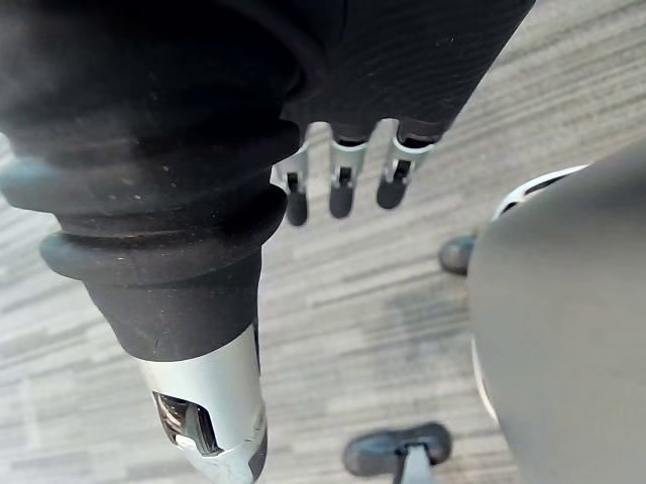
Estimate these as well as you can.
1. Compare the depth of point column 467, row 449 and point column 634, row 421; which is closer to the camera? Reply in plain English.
Comparing how far point column 467, row 449 and point column 634, row 421 are from the camera, the nearer is point column 634, row 421.
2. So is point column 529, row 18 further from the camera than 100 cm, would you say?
No
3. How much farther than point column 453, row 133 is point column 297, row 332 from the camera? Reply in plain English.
Point column 297, row 332 is more remote from the camera than point column 453, row 133 by 7.2 cm.
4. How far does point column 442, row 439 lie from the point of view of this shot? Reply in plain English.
Point column 442, row 439 appears at a camera distance of 47.0 cm.
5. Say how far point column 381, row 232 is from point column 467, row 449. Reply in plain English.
Between point column 381, row 232 and point column 467, row 449, the distance is 35.6 cm.
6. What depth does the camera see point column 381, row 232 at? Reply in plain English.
The range from the camera to point column 381, row 232 is 50.8 cm.
